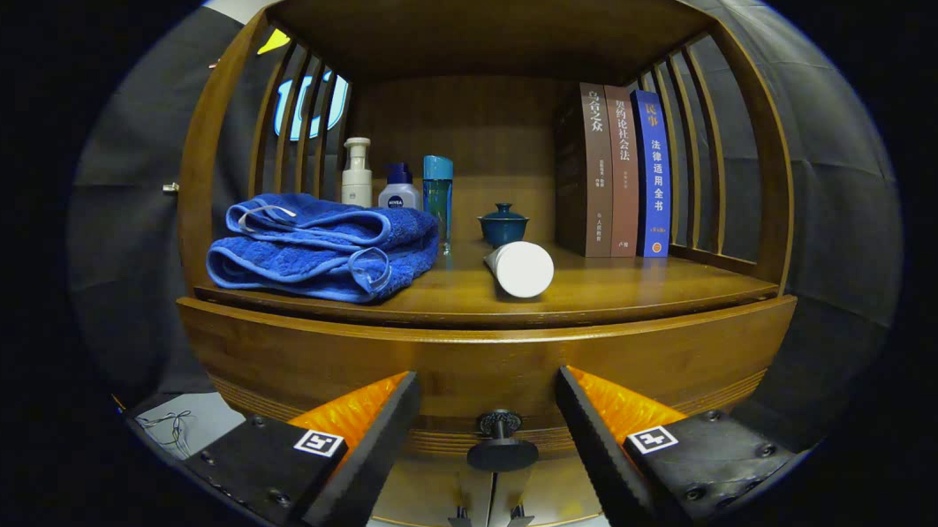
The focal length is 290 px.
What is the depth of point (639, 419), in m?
0.08
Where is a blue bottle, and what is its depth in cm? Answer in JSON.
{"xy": [435, 164], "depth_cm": 34.5}
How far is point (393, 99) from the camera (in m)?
0.45
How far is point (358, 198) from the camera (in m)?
0.36
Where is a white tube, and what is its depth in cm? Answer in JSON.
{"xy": [518, 261], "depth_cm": 18.1}
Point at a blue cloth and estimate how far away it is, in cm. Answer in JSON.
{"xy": [342, 252], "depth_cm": 17.6}
